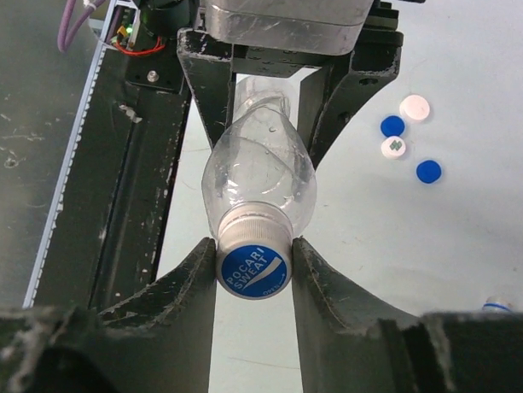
**A curtain drawn across the picture starting from the left side would cover which first, the bottle at (x=258, y=175) or the blue cap at (x=392, y=126)?**
the bottle

**To bring the camera into contact with one of the bottle at (x=258, y=175) or the blue cap at (x=392, y=126), which needs less travel?**
the bottle

**If someone said the bottle at (x=258, y=175) is to the right of the blue cap at (x=392, y=126) in this photo, would they be wrong?**
yes

